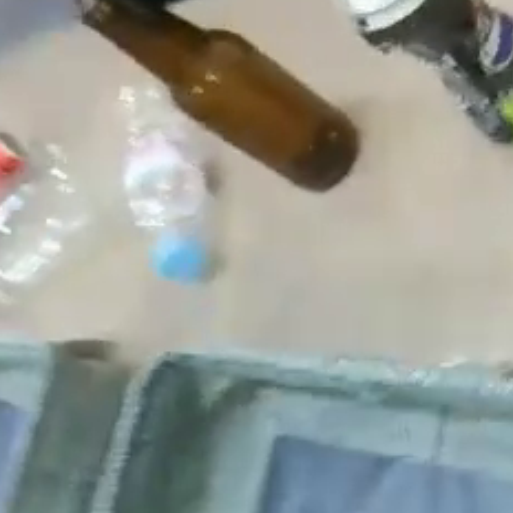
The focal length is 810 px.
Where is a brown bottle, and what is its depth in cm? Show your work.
Position in the image: (215, 74)
Opposite edges: (188, 112), (243, 39)
Span in pixels = √((243 - 188)² + (112 - 39)²) = 91 px
Real span ≈ 4.9 cm
Distance = focal length × real span / span in pixels = 810 × 4.9 / 91 = 43.6 cm
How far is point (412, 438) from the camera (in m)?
0.390
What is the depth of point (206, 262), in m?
0.540
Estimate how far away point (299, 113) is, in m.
0.434
